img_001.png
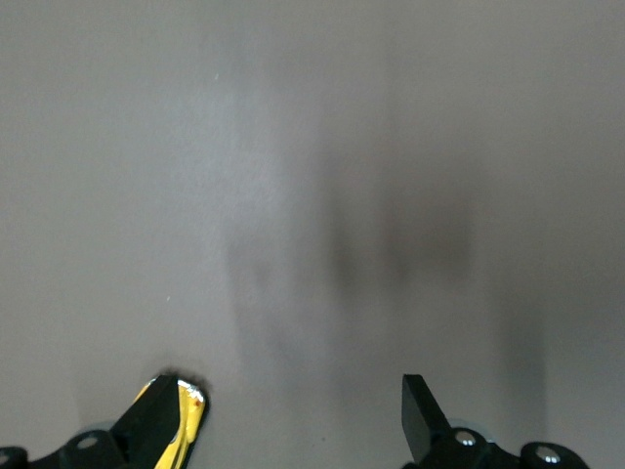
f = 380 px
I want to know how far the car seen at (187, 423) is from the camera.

25.6 cm

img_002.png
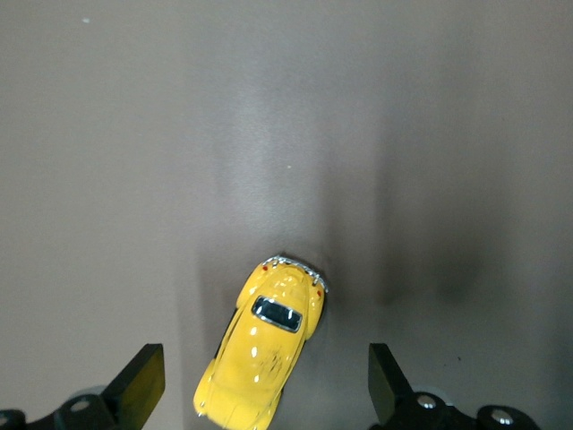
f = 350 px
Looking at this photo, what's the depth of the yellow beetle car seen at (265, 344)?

16.8 cm

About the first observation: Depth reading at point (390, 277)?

26.0 cm

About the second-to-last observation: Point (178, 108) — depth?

24.3 cm

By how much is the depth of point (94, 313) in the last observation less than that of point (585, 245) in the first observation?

4.3 cm

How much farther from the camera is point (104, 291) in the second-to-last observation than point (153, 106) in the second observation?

5.4 cm

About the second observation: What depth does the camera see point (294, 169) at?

19.6 cm

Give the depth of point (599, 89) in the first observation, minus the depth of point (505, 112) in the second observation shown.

6.8 cm

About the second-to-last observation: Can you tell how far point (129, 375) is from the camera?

26.1 cm

